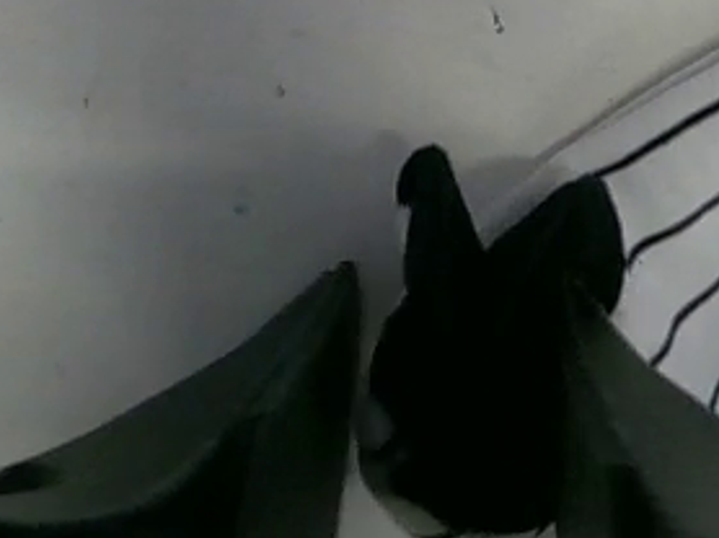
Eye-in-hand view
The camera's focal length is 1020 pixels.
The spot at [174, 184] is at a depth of 0.140 m.
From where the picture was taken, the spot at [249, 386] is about 0.102 m away.
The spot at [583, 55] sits 0.159 m from the camera.
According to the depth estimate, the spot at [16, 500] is 0.071 m from the camera.
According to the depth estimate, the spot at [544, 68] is 0.157 m from the camera.
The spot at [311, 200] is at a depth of 0.149 m.
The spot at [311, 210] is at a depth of 0.149 m.
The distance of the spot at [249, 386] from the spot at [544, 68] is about 0.080 m.
